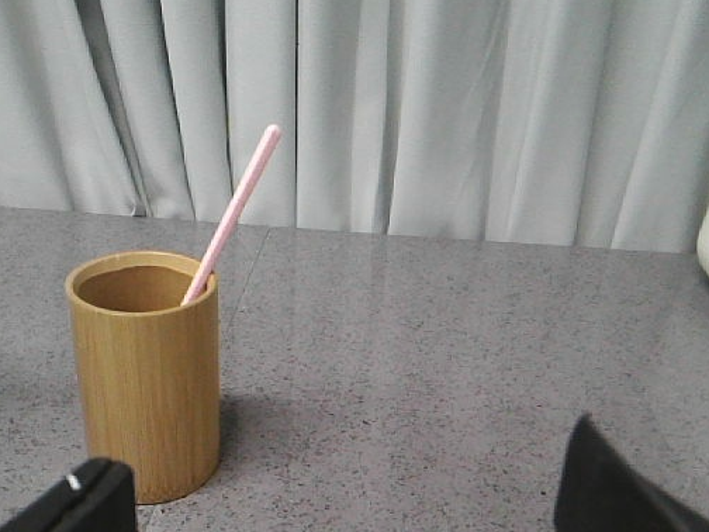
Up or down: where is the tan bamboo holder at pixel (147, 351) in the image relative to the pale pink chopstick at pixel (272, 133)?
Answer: down
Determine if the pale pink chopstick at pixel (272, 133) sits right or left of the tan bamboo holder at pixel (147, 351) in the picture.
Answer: right
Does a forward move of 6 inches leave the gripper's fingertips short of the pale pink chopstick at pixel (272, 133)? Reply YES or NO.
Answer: YES
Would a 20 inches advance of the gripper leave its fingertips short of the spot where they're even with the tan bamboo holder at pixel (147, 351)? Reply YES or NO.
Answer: NO
